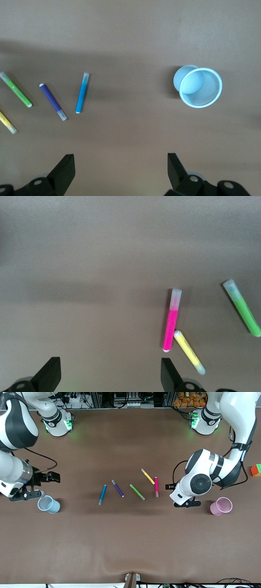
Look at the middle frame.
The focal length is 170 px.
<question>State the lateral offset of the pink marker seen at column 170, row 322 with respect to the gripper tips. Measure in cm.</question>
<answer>right: 9.8</answer>
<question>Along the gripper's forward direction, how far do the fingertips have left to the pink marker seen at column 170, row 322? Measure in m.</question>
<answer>0.140</answer>
